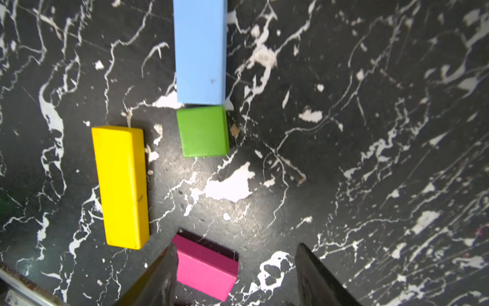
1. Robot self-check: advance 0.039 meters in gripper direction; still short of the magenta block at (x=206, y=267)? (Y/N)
N
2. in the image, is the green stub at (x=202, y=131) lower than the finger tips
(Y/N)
N
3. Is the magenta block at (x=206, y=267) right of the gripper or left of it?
left
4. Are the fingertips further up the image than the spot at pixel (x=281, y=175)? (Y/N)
N
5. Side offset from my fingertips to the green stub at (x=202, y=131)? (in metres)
left by 0.023 meters
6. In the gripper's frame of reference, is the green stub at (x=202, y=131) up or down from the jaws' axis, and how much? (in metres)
up by 0.051 meters
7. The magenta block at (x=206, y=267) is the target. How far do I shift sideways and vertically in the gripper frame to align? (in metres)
left by 0.026 meters / down by 0.048 meters
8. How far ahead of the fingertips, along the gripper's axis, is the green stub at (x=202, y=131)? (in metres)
about 0.043 meters
